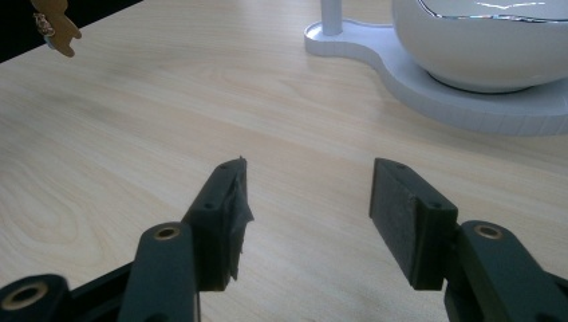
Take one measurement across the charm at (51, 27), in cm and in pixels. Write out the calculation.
True span ≈ 2.9 cm
Opposite edges: (40, 33), (69, 20)
Span in pixels = √((69 − 40)² + (33 − 20)²) = 32 px
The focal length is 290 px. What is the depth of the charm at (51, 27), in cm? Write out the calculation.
Depth = focal length × true span / span in pixels = 290 × 2.9 / 32 = 26.3 cm
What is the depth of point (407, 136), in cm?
19.6
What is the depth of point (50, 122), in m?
0.29
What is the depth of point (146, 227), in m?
0.18
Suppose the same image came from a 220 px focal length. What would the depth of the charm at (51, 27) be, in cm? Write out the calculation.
Depth = focal length × true span / span in pixels = 220 × 2.9 / 32 = 19.9 cm
